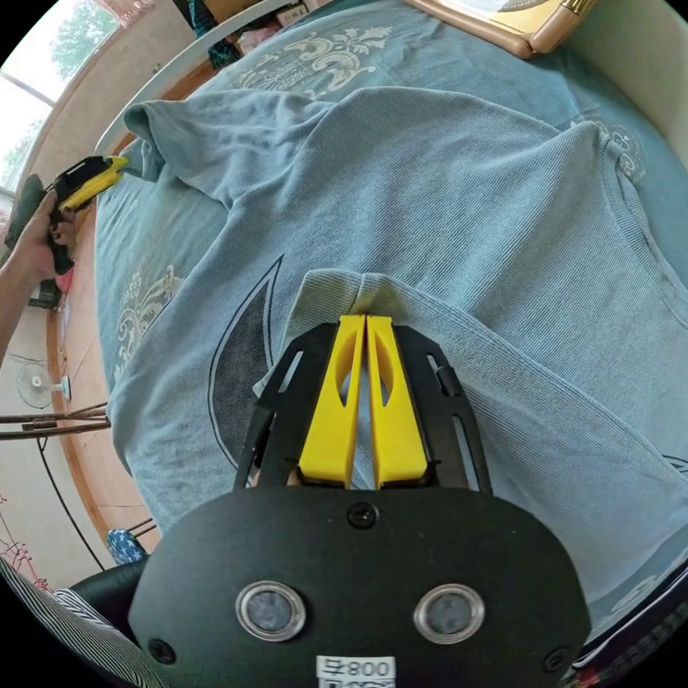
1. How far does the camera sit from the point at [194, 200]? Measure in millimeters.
~316 millimeters.
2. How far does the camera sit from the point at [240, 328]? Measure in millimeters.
~279 millimeters.
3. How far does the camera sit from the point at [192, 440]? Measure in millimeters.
~308 millimeters.
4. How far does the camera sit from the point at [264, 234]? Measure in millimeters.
~270 millimeters.
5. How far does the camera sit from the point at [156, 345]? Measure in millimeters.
~321 millimeters.
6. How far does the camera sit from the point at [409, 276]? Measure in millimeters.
~224 millimeters.
